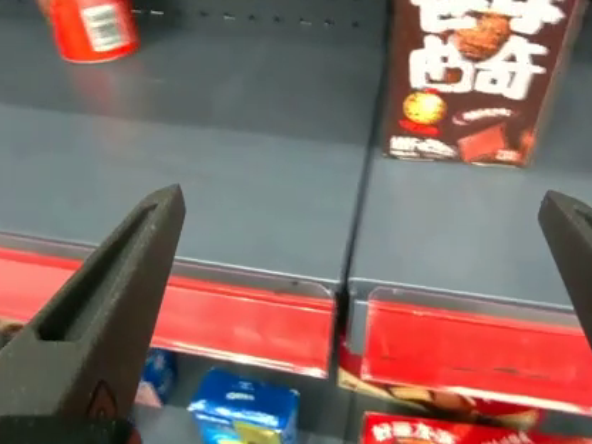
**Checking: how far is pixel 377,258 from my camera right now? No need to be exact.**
approximately 0.23 metres

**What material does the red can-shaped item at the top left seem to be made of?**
Metal, most likely

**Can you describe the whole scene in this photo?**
Dark gripper fingers reach in from the left and right in front of grey shelving with red strips along its front edge. The upper shelf is mostly empty, with a red can-like item at the left and a brown package with white characters at the right. Below it, blue and red packaged goods are partly visible.

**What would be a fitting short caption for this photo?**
Gripper facing a sparsely stocked store shelf

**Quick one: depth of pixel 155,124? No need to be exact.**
approximately 0.34 metres

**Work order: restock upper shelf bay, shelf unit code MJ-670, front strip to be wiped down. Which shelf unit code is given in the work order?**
The shelf unit code is MJ-670.

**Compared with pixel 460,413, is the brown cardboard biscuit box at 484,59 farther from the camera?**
no

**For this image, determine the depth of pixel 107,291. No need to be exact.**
approximately 0.09 metres

